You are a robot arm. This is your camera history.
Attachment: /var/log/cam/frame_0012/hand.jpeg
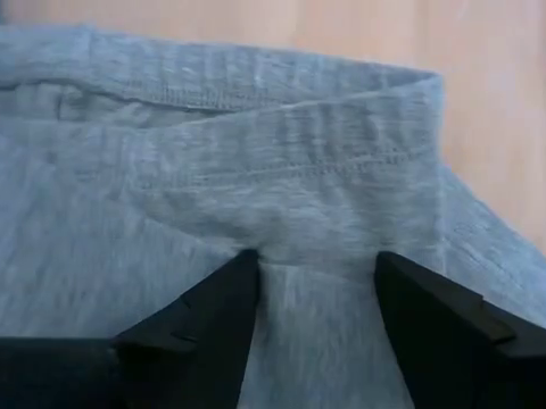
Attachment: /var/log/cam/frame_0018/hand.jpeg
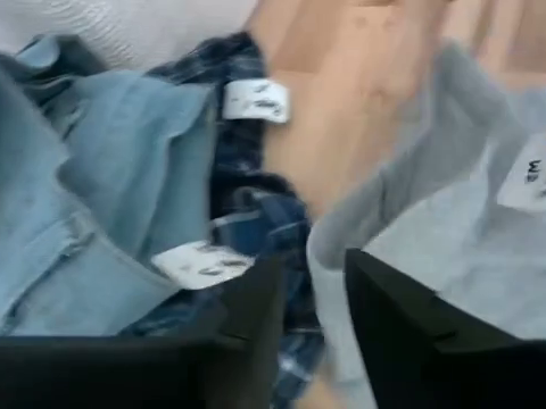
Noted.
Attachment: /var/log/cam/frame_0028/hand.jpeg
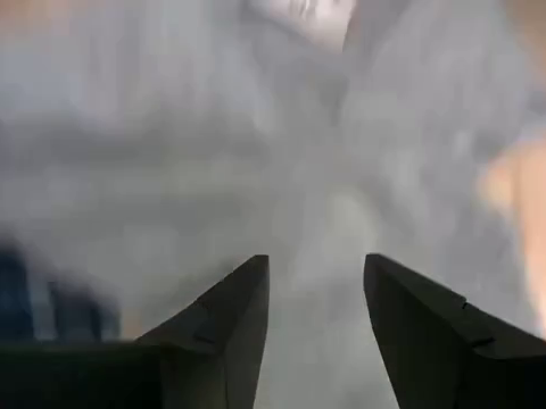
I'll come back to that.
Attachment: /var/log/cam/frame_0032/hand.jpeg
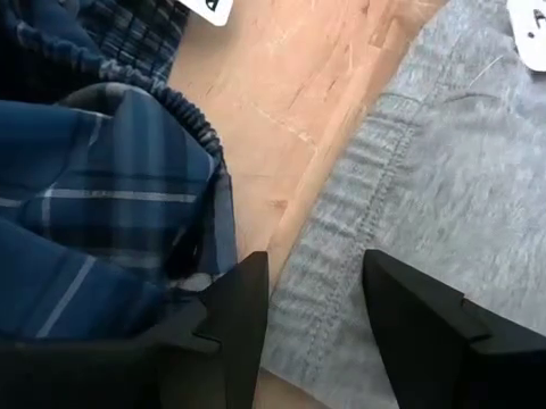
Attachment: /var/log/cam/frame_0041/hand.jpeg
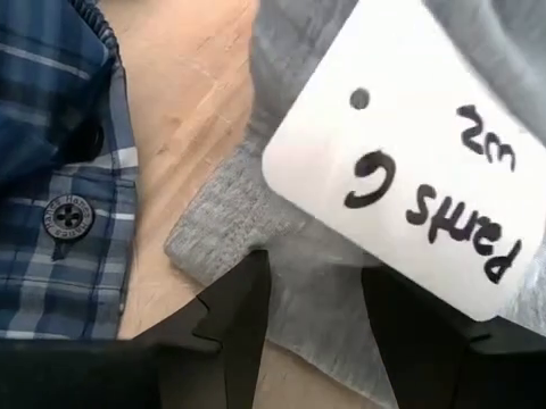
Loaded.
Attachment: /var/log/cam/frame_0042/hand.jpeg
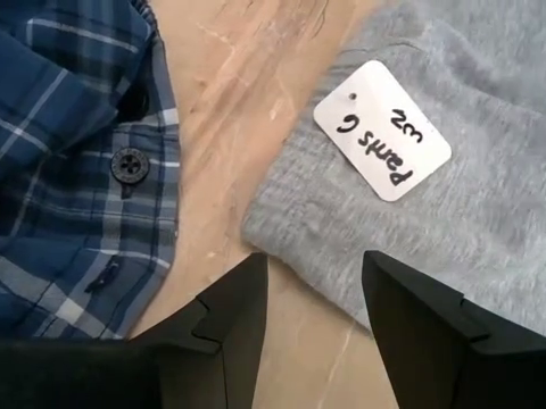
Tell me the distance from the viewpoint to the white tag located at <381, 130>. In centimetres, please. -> Around 15.6 cm
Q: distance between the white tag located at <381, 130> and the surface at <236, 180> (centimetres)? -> Around 6.5 cm
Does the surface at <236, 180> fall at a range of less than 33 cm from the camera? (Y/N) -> Y
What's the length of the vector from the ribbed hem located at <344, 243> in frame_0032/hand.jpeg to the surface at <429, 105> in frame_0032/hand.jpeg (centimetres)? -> Around 5.3 cm
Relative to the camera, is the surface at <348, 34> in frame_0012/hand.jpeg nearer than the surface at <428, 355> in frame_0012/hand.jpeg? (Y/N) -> N
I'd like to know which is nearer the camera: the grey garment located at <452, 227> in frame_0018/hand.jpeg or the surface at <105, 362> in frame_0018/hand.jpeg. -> The surface at <105, 362> in frame_0018/hand.jpeg
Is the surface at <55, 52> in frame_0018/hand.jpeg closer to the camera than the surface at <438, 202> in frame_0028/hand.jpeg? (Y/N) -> N
